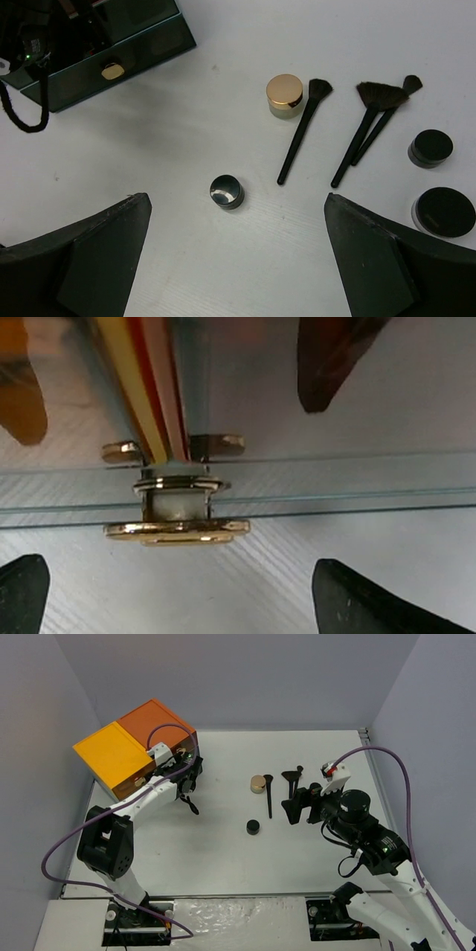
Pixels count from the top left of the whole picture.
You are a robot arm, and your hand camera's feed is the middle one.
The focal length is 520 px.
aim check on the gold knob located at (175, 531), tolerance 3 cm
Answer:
yes
